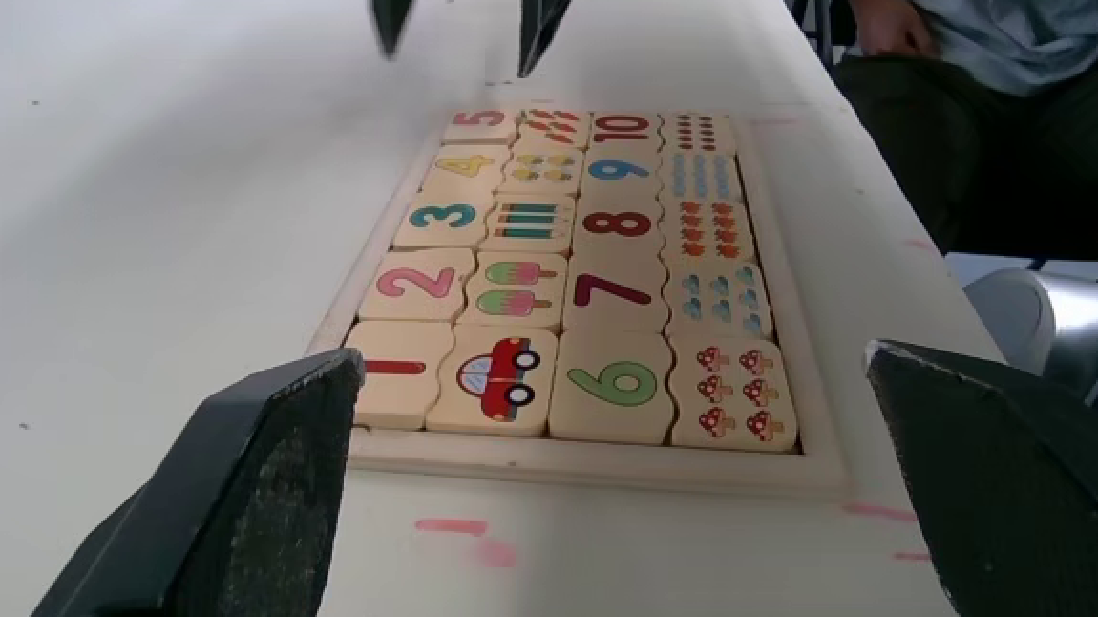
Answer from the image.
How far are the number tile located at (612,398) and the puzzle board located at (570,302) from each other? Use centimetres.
Around 3.8 cm.
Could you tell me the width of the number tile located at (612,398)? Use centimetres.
I'd say 2.7 cm.
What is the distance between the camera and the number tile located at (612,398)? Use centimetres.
I'd estimate 17.9 cm.
